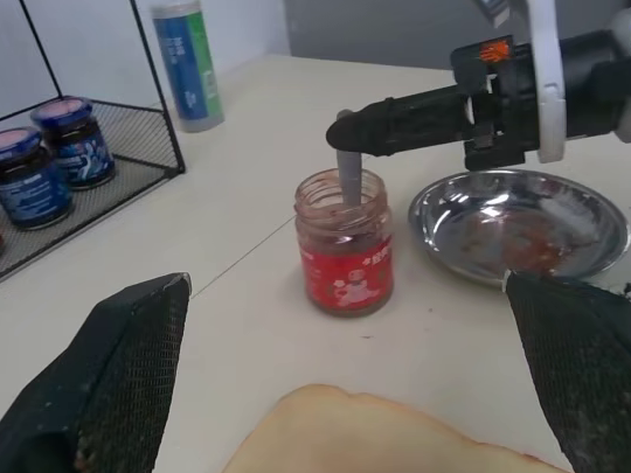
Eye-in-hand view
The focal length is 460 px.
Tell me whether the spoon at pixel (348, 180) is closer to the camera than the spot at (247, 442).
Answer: no
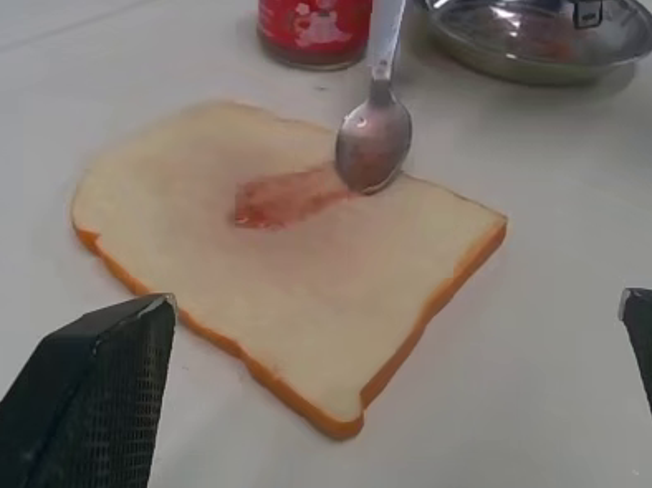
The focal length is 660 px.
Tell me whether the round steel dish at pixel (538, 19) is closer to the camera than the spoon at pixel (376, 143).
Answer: no
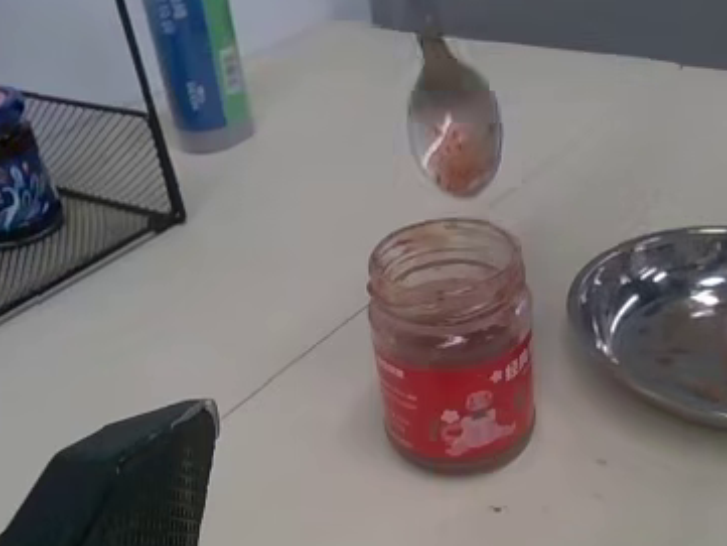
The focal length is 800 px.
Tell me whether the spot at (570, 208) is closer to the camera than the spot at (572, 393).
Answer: no
